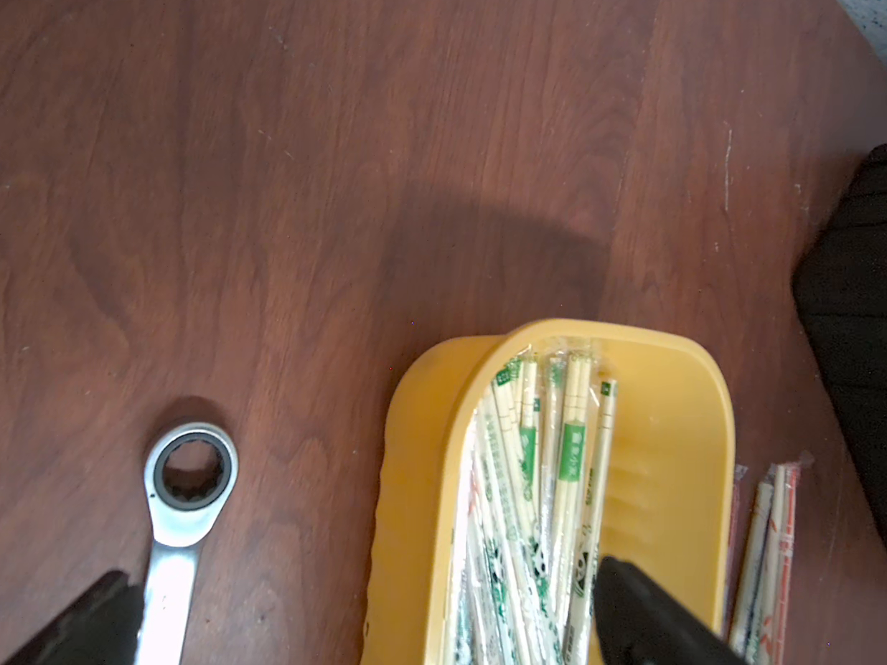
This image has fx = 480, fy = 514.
The gap from the gripper tips to the storage box at pixel <695, 430> is around 214 millimeters.
